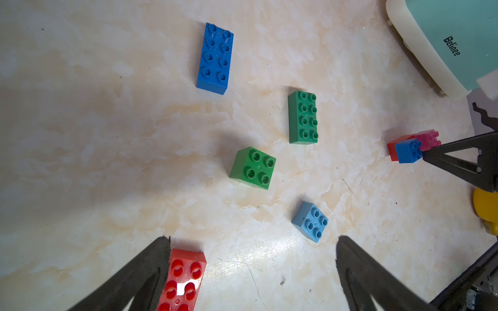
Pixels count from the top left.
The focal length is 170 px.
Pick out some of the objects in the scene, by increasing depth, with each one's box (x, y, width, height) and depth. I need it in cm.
- red toy brick: [157, 249, 49, 62]; 15.3 cm
- green toy brick: [230, 147, 46, 42]; 16.7 cm
- blue toy brick: [196, 23, 37, 72]; 18.3 cm
- light blue toy brick: [292, 202, 36, 41]; 20.9 cm
- green toy brick: [288, 91, 30, 53]; 21.7 cm
- blue toy brick: [395, 139, 27, 24]; 28.7 cm
- red toy brick: [388, 134, 26, 27]; 31.3 cm

